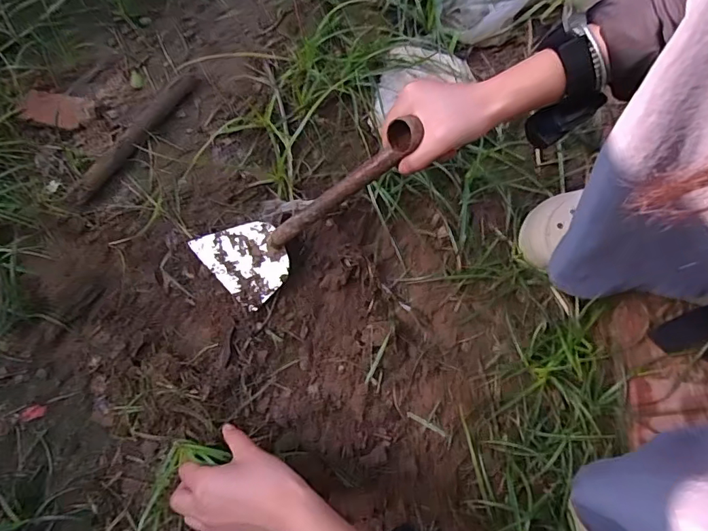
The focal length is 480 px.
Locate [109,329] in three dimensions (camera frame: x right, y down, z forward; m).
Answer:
(-0.273, 0.072, 0.533)

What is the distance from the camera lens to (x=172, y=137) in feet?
1.986

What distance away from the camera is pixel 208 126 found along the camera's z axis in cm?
61.6

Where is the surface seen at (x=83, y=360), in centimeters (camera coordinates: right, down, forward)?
(-29.5, 10.3, 52.0)

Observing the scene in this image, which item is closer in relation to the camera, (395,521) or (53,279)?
(395,521)

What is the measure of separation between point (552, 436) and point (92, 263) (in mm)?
541

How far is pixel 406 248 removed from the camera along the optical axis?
57.2 cm

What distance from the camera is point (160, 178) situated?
588 mm

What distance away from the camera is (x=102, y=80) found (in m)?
0.629

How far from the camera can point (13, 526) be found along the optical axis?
45.1 cm

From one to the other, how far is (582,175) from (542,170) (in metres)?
0.047

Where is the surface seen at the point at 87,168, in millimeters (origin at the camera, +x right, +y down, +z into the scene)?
(-327, -120, 584)

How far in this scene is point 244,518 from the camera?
365 millimetres

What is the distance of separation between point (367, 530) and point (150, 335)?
0.306 metres

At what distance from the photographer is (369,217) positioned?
0.577 meters

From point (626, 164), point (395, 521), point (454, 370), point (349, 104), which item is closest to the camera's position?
point (626, 164)

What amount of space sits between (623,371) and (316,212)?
36.8cm

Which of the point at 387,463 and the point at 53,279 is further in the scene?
the point at 53,279

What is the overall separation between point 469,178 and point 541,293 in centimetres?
16.3

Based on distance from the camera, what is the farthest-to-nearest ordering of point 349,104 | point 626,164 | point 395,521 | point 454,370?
1. point 349,104
2. point 454,370
3. point 395,521
4. point 626,164

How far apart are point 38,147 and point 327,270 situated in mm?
390

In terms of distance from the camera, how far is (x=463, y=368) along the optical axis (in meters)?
0.528
